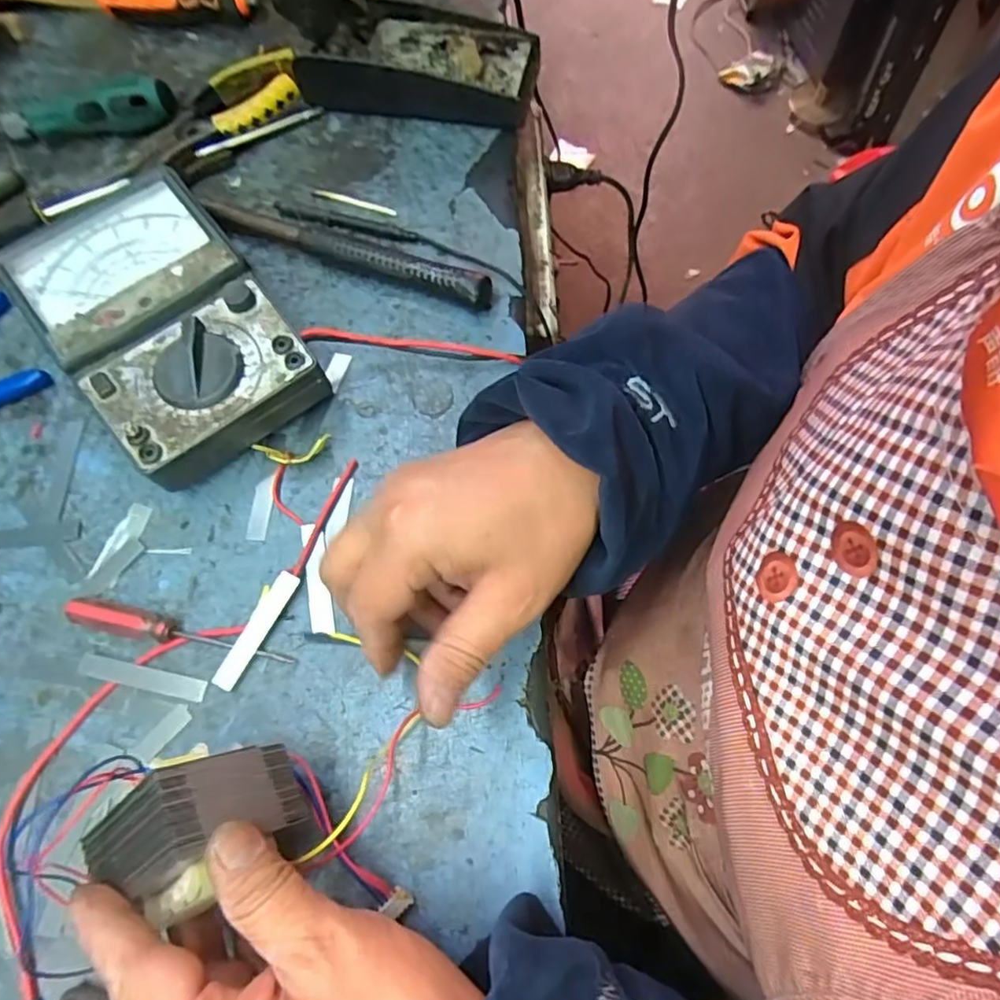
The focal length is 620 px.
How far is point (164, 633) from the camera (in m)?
0.316
